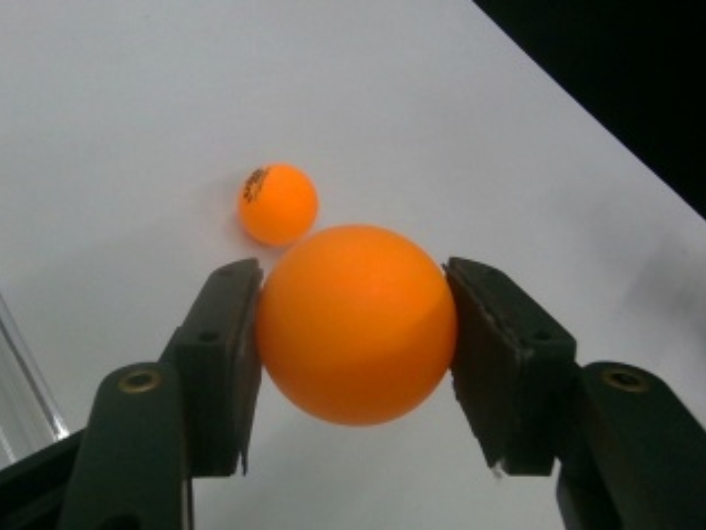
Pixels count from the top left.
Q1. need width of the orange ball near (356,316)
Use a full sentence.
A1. The width across the orange ball near (356,316) works out to 3.6 cm.

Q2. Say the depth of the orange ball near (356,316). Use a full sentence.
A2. The orange ball near (356,316) has a depth from the camera of 7.9 cm.

